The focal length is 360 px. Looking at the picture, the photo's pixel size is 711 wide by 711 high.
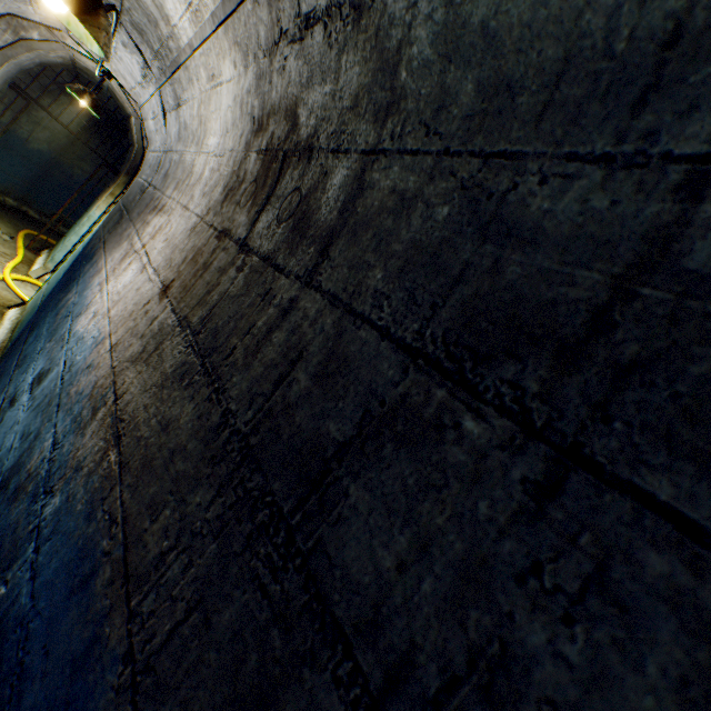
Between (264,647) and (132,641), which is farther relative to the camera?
(132,641)

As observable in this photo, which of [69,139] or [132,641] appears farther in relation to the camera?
[69,139]

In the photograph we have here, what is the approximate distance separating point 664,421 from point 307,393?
496 mm

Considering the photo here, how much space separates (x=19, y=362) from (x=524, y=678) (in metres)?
3.45

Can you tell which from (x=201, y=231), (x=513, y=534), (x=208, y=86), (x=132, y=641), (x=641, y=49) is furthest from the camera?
(x=208, y=86)

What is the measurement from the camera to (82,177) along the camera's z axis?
28.9 ft

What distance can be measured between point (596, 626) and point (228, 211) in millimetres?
1551

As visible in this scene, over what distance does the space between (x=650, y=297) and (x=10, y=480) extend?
1990mm

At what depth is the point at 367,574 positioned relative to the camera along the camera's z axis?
0.44m

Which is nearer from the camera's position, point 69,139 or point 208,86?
point 208,86

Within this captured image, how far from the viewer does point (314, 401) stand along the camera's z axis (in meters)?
0.63

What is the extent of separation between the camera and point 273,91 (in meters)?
1.25

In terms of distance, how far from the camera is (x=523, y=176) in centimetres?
50

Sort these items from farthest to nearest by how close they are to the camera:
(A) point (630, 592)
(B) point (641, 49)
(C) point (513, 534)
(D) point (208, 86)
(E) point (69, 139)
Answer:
1. (E) point (69, 139)
2. (D) point (208, 86)
3. (B) point (641, 49)
4. (C) point (513, 534)
5. (A) point (630, 592)

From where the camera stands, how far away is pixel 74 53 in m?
4.65

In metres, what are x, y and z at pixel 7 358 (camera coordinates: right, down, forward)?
(-2.97, 0.02, 3.03)

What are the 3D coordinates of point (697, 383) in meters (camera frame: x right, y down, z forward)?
(0.30, 0.03, 0.32)

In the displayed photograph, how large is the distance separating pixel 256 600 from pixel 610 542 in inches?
17.7

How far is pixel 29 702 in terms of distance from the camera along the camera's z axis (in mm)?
666

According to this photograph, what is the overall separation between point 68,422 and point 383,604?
4.73 feet

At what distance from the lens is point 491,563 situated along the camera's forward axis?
36 cm

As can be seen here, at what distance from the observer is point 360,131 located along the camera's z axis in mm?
833

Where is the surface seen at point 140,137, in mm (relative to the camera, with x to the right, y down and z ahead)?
(-3328, -3380, 5504)
